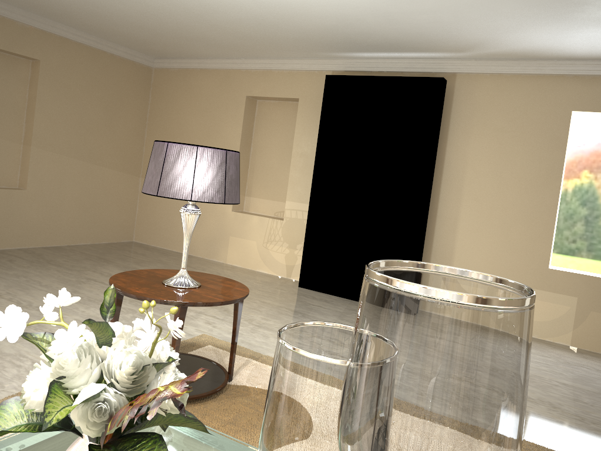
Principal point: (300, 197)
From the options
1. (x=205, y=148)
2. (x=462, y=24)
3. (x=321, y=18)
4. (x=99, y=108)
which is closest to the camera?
(x=205, y=148)

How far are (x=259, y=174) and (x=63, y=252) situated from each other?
227 centimetres

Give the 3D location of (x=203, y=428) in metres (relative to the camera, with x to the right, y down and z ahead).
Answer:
(-0.23, 0.54, 1.21)

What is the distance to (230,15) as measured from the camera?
14.2 ft

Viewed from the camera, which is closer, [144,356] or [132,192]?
[144,356]

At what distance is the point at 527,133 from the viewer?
451 cm

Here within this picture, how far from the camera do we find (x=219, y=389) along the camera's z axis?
8.10 feet

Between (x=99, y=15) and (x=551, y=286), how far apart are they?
4733mm

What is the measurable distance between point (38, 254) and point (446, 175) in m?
4.07

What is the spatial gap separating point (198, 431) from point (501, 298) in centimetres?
513

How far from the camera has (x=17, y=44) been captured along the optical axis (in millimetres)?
5080

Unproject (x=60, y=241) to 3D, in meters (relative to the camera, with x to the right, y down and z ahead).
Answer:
(-2.67, 0.48, 5.79)

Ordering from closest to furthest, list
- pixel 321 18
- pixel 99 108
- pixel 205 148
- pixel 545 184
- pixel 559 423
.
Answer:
pixel 205 148
pixel 559 423
pixel 321 18
pixel 545 184
pixel 99 108

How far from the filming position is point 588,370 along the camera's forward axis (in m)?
3.70

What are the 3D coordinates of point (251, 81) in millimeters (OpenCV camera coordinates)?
(-558, -1323, 5914)

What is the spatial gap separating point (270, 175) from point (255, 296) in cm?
180

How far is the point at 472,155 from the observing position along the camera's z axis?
15.5ft

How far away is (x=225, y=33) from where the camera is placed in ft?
16.2

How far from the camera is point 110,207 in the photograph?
633 cm

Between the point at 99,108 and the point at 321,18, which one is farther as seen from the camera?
the point at 99,108

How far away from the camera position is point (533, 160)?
448cm

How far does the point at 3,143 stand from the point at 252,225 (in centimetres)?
267

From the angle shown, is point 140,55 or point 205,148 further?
point 140,55
